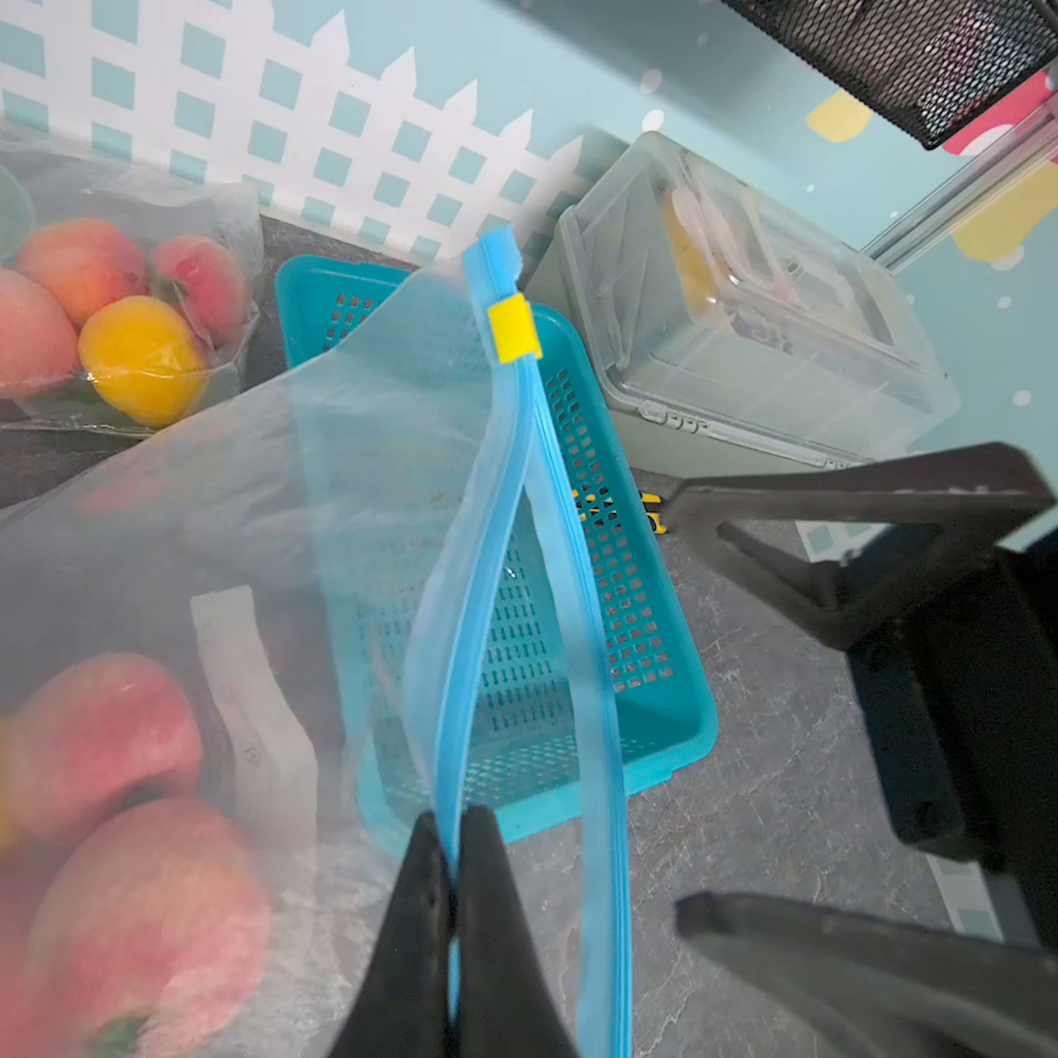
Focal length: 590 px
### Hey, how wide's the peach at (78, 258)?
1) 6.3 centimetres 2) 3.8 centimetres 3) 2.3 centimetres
1) 6.3 centimetres

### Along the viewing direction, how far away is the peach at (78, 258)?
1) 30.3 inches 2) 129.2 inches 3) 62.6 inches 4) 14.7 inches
4) 14.7 inches

